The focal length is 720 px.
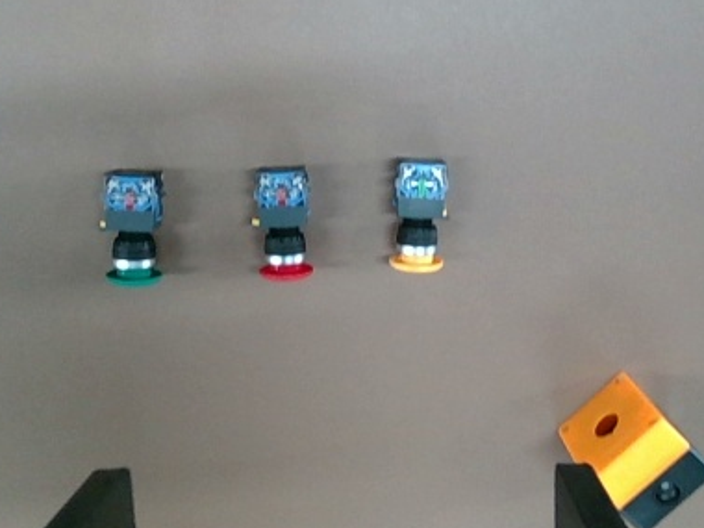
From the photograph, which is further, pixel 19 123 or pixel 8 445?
pixel 8 445

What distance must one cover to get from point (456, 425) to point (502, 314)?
0.099 meters

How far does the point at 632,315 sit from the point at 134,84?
1.329 feet

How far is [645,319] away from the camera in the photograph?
0.549 metres

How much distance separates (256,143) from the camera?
19.82 inches

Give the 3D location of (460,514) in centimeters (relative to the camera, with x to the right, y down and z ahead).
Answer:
(9.0, 20.6, 60.0)

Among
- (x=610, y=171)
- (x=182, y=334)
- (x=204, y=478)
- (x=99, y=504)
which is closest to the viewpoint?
(x=99, y=504)

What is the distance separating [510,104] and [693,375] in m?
0.268

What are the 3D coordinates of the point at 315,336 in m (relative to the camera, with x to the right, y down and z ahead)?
(-0.027, 0.054, 0.549)

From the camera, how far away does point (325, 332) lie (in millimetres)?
549

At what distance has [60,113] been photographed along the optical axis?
1.626 feet

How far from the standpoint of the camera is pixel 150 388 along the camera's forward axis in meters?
0.560

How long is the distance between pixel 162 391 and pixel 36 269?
0.129m

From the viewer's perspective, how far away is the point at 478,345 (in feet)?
1.817

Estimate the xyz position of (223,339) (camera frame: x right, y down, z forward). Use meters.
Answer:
(-0.096, 0.056, 0.549)

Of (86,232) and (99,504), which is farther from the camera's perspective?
(86,232)

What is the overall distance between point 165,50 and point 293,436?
0.304 meters

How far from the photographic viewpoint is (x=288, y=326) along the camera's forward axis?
54.6cm

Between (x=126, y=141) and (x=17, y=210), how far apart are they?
9.3 cm

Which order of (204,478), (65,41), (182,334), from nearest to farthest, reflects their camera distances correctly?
(65,41) < (182,334) < (204,478)

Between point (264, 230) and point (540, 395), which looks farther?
point (540, 395)

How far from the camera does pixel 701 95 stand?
496 mm

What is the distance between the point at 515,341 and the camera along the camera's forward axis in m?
0.553
